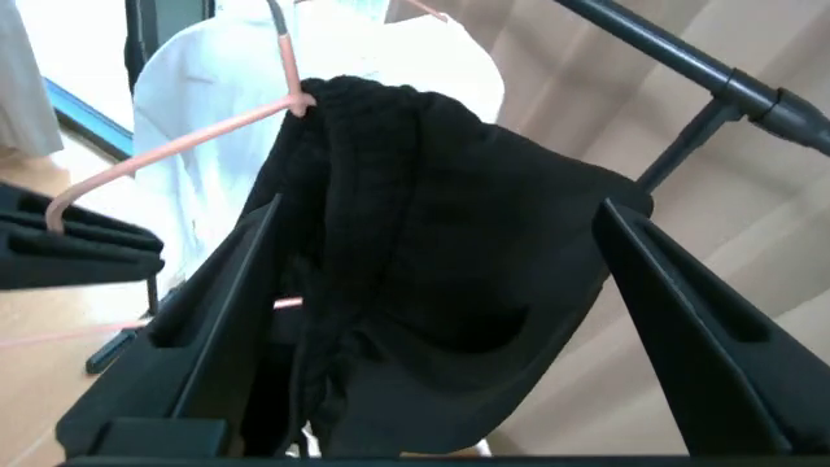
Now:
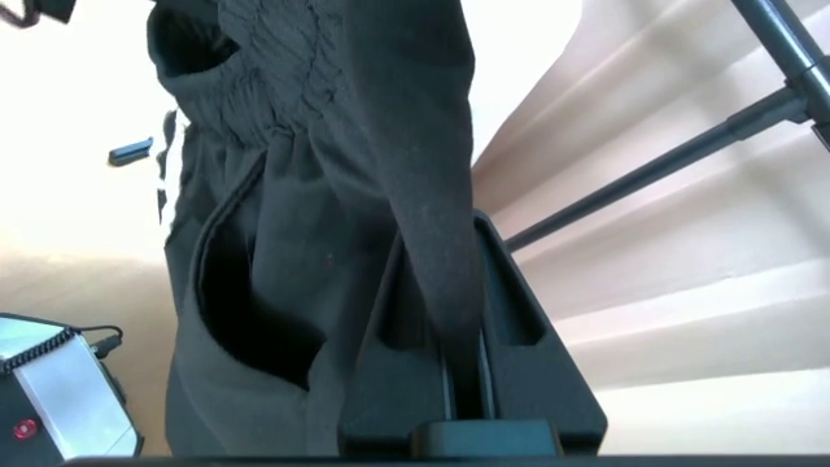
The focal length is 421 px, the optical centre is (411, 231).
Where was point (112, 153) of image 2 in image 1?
[89, 362]
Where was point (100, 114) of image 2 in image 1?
[64, 330]
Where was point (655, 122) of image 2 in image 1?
[600, 145]
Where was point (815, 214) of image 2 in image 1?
[762, 170]
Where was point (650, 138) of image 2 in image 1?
[601, 158]
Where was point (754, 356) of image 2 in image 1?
[773, 302]
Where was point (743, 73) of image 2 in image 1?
[654, 85]
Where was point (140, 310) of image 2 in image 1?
out of view
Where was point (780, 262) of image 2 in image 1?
[754, 217]
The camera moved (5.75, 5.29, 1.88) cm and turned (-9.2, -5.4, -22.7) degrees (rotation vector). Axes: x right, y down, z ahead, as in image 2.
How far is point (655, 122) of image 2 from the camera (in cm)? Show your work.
Match in image 1: (600, 145)
Lens distortion: small
With the camera's turn undone = (600, 145) rotated by (9.2, 5.4, 22.7) degrees = (691, 164)
Disparity in y = 164 - 122 = 42 px
Pixels from centre = 164 - 231 = -67 px
Depth = (focal length * move down - pixels from centre * move ahead) / disparity = (421 * 5.29 - (-67) * 1.88) / 42 = (2227.09 - (-125.96)) / 42 = 2353.05 / 42 = 56.0 cm
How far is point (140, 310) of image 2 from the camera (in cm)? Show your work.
Match in image 1: out of view, so can't triangulate
Estimated depth ~ 102.9 cm
